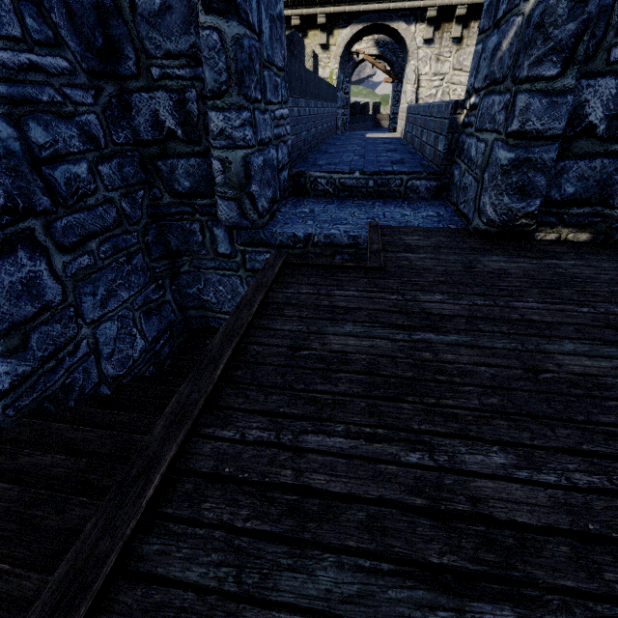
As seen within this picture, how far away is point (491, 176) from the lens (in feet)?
11.7

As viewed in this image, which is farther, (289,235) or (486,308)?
(289,235)

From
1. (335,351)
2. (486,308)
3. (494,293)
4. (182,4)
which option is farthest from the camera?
(182,4)

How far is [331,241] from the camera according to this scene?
4273 millimetres

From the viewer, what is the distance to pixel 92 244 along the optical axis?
3471 millimetres

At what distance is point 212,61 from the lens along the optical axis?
3162 mm

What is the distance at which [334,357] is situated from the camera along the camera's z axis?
6.76 feet

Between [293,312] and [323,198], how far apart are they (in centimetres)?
387

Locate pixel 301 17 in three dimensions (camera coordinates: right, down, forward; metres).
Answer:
(-0.28, -11.28, 11.97)

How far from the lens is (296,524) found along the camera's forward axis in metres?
1.23

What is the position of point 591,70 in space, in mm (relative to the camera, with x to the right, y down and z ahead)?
(2694, -2270, 2947)

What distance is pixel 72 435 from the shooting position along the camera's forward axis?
249 cm

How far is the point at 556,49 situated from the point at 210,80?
329 centimetres

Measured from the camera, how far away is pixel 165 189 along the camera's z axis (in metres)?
4.21

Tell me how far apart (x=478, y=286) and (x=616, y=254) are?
1.94m

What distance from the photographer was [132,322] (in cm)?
420

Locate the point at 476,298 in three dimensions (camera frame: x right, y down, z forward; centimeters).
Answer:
(144, -9, 266)

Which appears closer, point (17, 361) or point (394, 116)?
point (17, 361)

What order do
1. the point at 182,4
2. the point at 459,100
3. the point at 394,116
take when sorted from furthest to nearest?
the point at 394,116, the point at 459,100, the point at 182,4

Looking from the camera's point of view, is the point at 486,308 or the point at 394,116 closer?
the point at 486,308

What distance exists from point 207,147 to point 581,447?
4.43 meters

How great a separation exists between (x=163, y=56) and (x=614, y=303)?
5.06m

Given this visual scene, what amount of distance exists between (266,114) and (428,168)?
3.14 metres
